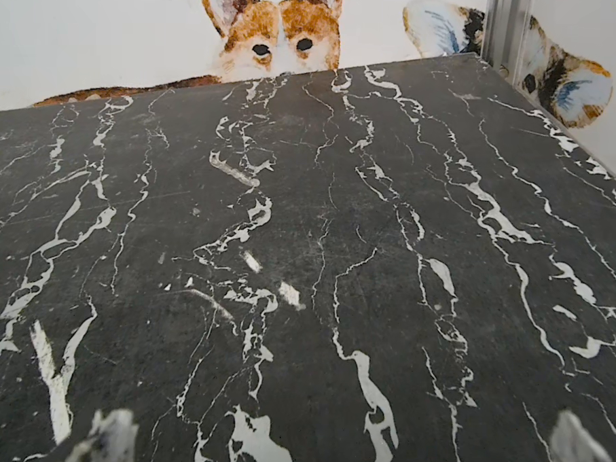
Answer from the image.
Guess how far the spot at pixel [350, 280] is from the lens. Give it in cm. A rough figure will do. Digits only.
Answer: 27
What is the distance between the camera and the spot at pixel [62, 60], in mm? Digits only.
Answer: 478
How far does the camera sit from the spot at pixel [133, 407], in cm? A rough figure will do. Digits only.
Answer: 23
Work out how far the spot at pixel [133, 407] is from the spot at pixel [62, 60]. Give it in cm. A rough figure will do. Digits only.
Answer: 39
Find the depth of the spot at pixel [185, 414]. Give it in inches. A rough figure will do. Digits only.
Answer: 9
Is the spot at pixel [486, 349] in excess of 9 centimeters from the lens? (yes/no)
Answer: yes
